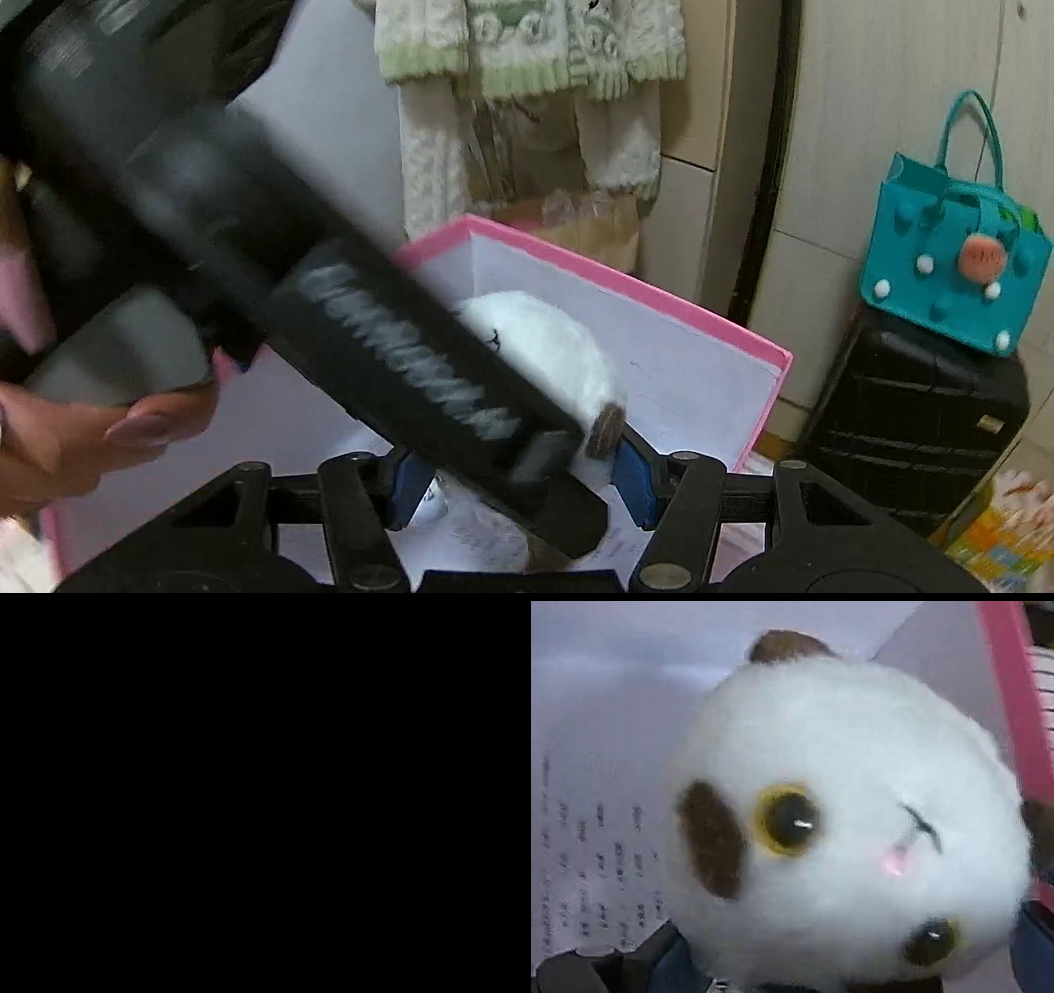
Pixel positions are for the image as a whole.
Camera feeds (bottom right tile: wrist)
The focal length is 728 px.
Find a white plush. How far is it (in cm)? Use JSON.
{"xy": [853, 827], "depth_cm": 10.9}
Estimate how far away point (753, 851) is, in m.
0.108
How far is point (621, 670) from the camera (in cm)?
25.4
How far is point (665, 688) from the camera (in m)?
0.260
